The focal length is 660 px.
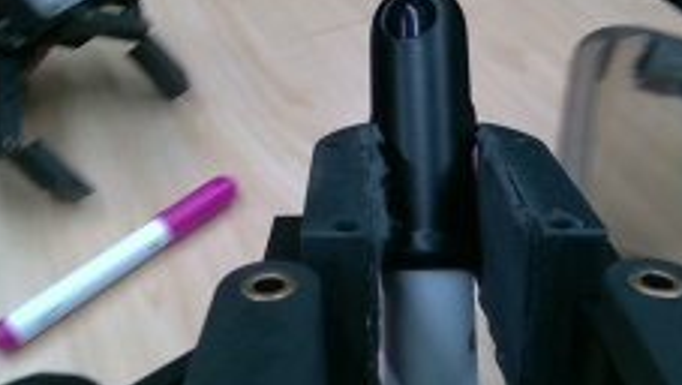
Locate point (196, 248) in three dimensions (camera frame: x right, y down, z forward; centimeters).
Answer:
(-7.5, 2.8, 35.0)

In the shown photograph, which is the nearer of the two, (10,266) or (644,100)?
(644,100)

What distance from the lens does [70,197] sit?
35.1 cm

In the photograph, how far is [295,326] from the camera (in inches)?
2.60

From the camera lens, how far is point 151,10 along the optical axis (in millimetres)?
478

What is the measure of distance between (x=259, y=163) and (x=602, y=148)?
193 mm

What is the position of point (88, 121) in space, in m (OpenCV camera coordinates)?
(-0.153, -0.043, 0.402)

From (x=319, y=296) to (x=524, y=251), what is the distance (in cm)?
2.5

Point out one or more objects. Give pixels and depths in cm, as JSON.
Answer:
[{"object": "black-capped marker", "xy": [422, 94], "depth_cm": 11.2}]

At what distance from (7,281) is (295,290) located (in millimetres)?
304

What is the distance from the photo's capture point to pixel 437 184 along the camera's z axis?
0.109 m

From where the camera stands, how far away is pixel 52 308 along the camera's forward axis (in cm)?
30.9

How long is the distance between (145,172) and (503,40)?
11.01 inches

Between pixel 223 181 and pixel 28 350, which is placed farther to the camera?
pixel 223 181

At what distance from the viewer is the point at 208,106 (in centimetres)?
41.8

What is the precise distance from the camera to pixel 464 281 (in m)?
0.105

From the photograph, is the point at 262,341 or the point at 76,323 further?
the point at 76,323

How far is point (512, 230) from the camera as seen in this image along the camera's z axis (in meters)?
0.082
